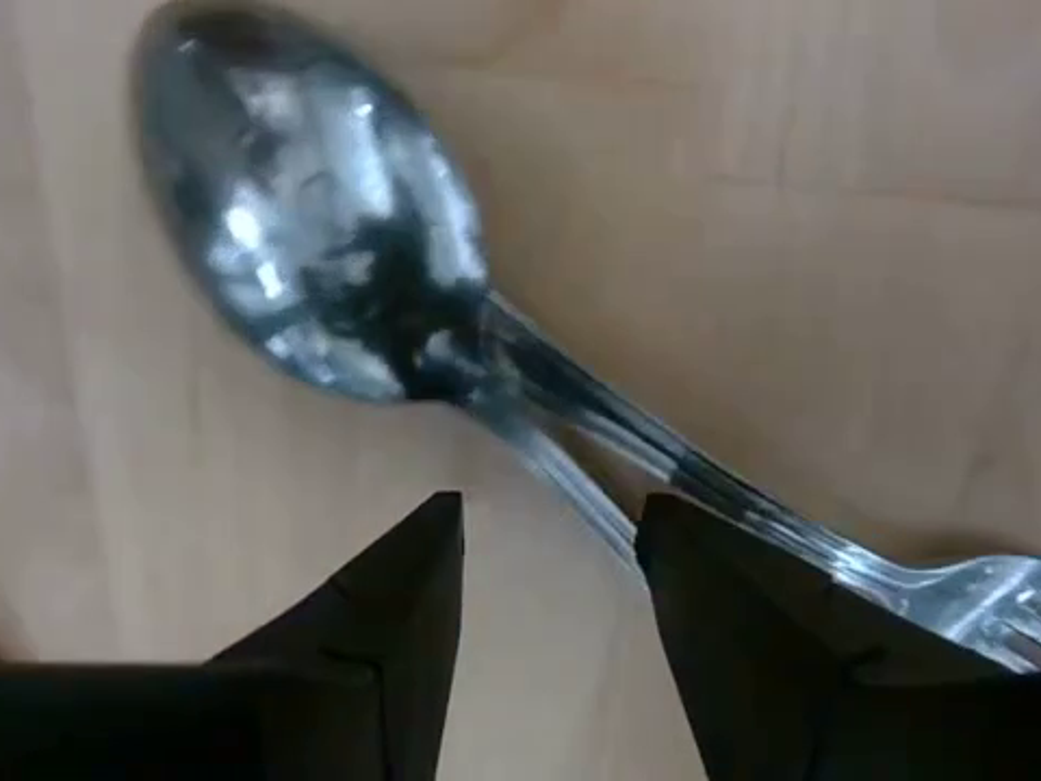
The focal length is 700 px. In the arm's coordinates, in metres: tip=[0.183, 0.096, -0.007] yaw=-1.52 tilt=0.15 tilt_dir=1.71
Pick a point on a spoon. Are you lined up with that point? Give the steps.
Spoon: pixel (363, 259)
Where the gripper would land: (561, 513)
Offset right in the picture ≈ -0.028 m
Offset up in the picture ≈ 0.039 m
Picture right, in the arm's axes = (cos(yaw), sin(yaw)) = (cos(-1.52), sin(-1.52)) = (0.051, -0.999)
Picture up, in the arm's axes = (-sin(yaw), cos(yaw)) = (0.999, 0.051)
Move = offset right · picture right + offset up · picture up = -0.028 · (0.051, -0.999) + 0.039 · (0.999, 0.051) = (0.038, 0.030) m
New position = tip + move = (0.183, 0.096) + (0.038, 0.030) = (0.221, 0.126) m
Length of the move = √(0.038² + 0.030²) = 0.048 m
Lined up (within 0.02 m)? 0.048 ≥ 0.02, so no
